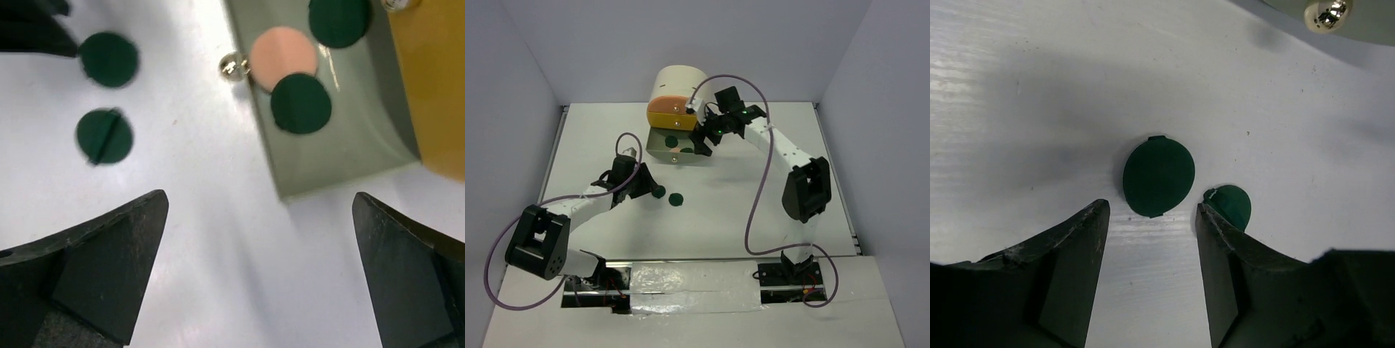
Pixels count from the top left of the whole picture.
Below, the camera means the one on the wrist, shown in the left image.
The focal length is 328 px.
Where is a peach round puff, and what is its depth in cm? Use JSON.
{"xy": [280, 53], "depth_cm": 27.9}
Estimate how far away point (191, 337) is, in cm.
32.2
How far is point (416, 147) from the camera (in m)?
0.235
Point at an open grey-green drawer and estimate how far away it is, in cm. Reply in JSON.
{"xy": [347, 151], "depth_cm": 25.6}
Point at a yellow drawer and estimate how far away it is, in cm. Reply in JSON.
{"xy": [443, 84], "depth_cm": 17.3}
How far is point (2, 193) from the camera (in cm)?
31.4
